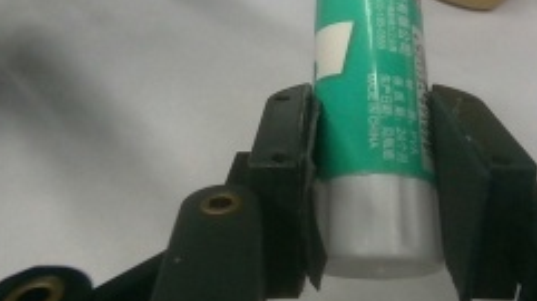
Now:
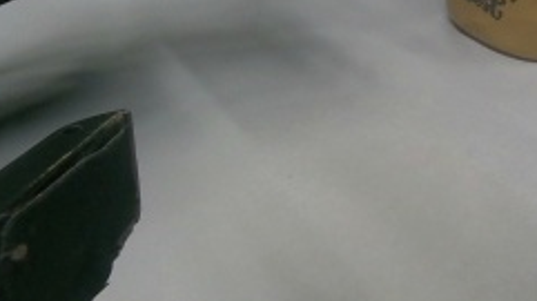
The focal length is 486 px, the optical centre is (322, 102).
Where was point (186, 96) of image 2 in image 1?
[86, 77]
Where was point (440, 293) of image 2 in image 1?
[415, 290]
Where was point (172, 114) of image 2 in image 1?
[73, 101]
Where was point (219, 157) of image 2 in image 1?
[141, 152]
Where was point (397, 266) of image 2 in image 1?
hidden
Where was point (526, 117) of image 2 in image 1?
[478, 76]
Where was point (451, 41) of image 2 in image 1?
out of view
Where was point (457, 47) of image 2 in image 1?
out of view
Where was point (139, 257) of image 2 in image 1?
hidden
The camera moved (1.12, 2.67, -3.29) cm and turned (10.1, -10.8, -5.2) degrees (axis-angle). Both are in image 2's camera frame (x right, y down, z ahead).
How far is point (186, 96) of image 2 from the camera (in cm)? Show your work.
Match in image 1: (86, 77)
Lens distortion: small
Without the rotation = (86, 77) rotated by (-10.1, 10.8, 5.2) degrees = (190, 146)
Disparity in y = 146 - 96 = 50 px
Pixels from centre = 146 - 102 = 44 px
Depth = (focal length * move down - pixels from centre * move ahead) / disparity = (486 * 2.67 - 44 * (-3.29)) / 50 = (1297.62 - (-144.76)) / 50 = 1442.38 / 50 = 28.8 cm
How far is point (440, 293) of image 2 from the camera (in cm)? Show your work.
Match in image 1: (415, 290)
Lens distortion: small
Without the rotation = (415, 290) rotated by (-10.1, 10.8, 5.2) degrees = (504, 425)
Disparity in y = 425 - 293 = 132 px
Pixels from centre = 425 - 102 = 323 px
Depth = (focal length * move down - pixels from centre * move ahead) / disparity = (486 * 2.67 - 323 * (-3.29)) / 132 = (1297.62 - (-1062.67)) / 132 = 2360.29 / 132 = 17.9 cm
